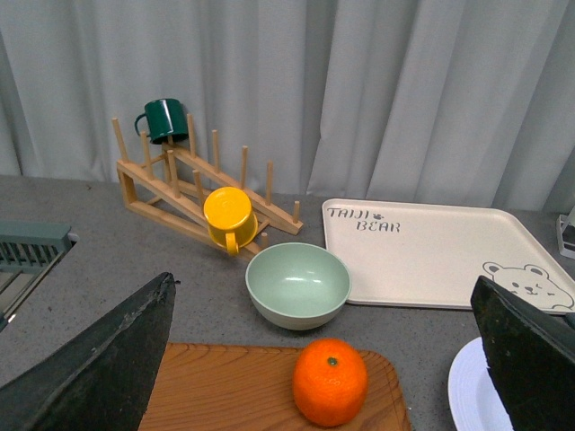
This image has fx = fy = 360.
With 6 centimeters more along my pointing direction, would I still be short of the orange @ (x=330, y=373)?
Yes.

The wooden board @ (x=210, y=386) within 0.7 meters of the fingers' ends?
Yes.

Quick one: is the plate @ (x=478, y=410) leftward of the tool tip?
No.

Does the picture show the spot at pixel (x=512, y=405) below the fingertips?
Yes.

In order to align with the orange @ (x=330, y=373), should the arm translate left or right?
right

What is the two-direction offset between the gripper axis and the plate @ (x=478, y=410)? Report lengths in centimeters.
right 18.0; down 27.3

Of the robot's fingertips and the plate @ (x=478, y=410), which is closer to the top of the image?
The robot's fingertips.

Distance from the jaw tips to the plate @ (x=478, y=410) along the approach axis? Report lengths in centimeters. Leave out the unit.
13.2

